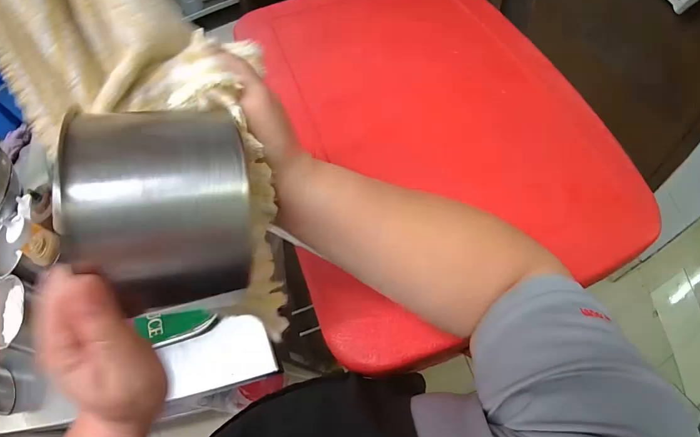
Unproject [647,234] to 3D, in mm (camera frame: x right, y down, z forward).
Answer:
(377, 12, 379)

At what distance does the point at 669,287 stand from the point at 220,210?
1.93 meters

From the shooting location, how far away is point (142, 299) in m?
0.17

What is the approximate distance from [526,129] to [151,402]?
1.604 feet

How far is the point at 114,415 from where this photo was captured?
16.4 centimetres

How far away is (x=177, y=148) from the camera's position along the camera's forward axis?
174mm

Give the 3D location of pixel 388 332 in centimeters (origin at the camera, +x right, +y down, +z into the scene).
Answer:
(3.8, 11.0, 36.2)

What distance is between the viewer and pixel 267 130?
226mm

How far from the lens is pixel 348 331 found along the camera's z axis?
1.202 ft

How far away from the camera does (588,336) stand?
0.661 ft

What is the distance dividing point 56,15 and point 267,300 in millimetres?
295

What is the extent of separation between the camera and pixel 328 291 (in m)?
0.39

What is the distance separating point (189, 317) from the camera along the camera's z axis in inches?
21.46

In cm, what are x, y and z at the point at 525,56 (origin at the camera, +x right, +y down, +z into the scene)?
(28.0, -26.2, 52.9)

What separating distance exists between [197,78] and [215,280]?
118 mm

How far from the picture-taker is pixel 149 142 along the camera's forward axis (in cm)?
17.0
